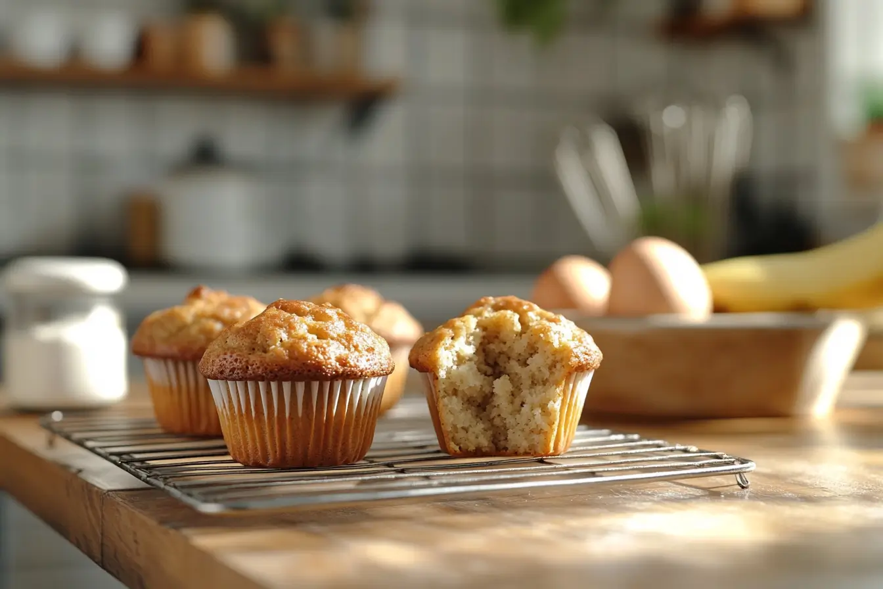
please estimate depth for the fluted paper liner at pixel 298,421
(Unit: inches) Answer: It's roughly 25.8in from the lens.
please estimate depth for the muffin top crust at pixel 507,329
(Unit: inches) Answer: It's roughly 26.9in from the lens.
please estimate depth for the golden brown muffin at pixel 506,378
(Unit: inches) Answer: It's roughly 26.9in from the lens.
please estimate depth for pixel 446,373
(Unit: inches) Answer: It's roughly 26.8in from the lens.
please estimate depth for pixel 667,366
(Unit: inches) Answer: It's roughly 31.8in from the lens.
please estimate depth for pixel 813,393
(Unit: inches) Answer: It's roughly 32.5in from the lens.
